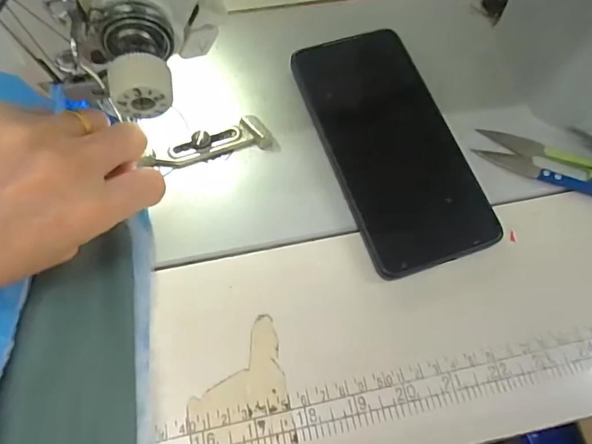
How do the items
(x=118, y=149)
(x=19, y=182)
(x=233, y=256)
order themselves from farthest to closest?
(x=233, y=256) > (x=118, y=149) > (x=19, y=182)

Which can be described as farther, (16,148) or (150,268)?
(150,268)

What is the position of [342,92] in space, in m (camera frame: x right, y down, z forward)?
(0.030, -0.083, 0.283)

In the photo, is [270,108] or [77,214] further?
[270,108]

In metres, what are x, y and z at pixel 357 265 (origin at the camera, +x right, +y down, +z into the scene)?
(0.035, 0.025, 0.252)

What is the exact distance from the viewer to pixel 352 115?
276mm

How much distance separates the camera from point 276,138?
281 mm

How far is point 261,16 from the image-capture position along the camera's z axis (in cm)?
31.9

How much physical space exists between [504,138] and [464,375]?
0.151 m

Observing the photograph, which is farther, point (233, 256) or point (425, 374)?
point (233, 256)

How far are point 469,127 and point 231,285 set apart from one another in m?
0.183

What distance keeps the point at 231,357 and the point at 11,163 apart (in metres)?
0.137

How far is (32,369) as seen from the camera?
8.23 inches

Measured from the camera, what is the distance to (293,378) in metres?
0.230

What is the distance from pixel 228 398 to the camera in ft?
0.738

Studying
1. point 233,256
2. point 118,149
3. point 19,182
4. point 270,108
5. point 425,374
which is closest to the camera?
point 19,182

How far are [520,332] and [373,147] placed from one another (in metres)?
0.134

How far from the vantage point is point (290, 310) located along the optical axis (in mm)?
242

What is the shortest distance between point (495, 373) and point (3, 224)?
0.243 metres

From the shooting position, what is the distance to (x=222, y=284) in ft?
0.816

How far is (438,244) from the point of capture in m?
0.251

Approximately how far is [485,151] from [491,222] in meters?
0.053

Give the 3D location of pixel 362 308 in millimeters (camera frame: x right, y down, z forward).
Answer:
(37, 48, 244)
